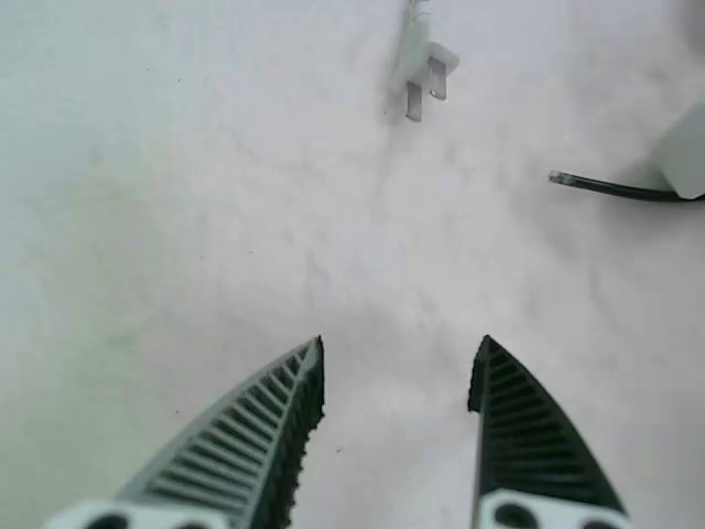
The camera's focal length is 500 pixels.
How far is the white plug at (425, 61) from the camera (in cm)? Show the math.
Real span: about 1.9 cm
Edges: (400, 56), (455, 68)
Span in pixels = sqrt((455 - 400)^2 + (68 - 56)^2) = 56 px
Depth = focal length * real span / span in pixels = 500 * 1.9 / 56 = 17.0 cm
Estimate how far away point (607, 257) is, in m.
0.151
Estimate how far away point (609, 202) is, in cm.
15.3
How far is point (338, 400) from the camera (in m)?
0.161
